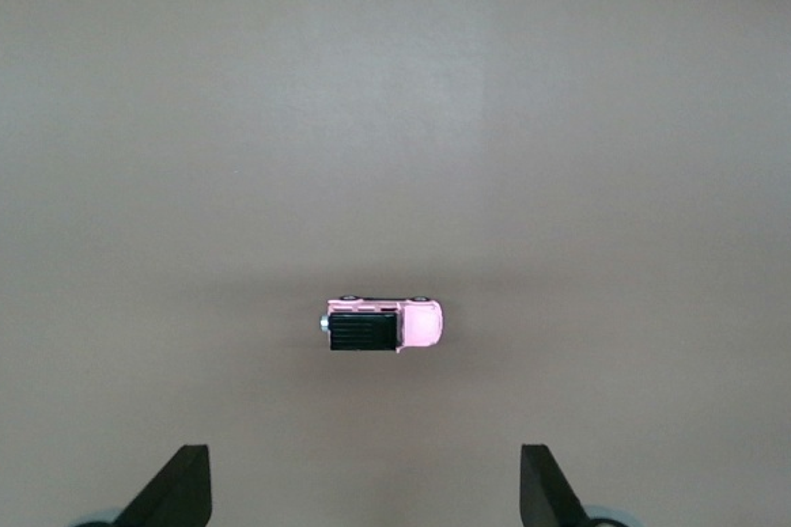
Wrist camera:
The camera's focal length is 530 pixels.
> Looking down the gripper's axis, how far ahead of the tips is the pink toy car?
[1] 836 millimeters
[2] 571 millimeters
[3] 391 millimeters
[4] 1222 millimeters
[3] 391 millimeters
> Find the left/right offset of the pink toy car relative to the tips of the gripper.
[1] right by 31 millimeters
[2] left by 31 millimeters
[2] left by 31 millimeters
